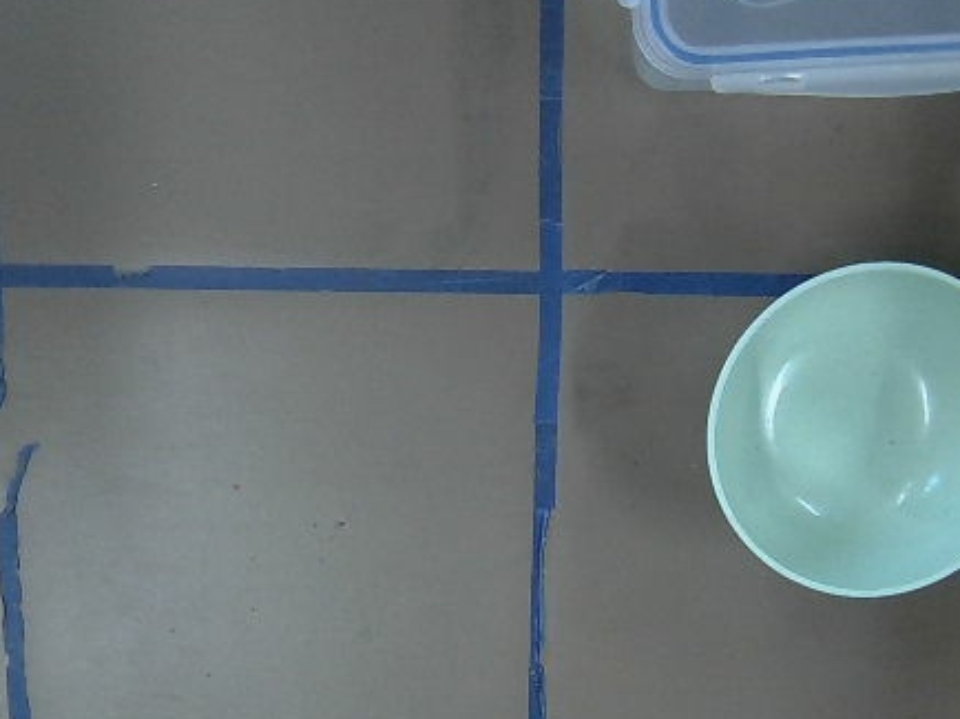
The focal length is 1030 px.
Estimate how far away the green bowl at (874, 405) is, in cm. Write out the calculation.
Actual size ≈ 13.4 cm
Edges: (874, 264), (874, 596)
Size in the image = 596 - 264 = 332 px
Distance from the camera = focal length × actual size / size in the image = 1030 × 13.4 / 332 = 41.6 cm
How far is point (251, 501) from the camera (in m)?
0.468
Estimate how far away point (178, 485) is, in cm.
46.6
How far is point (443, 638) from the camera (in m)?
0.482
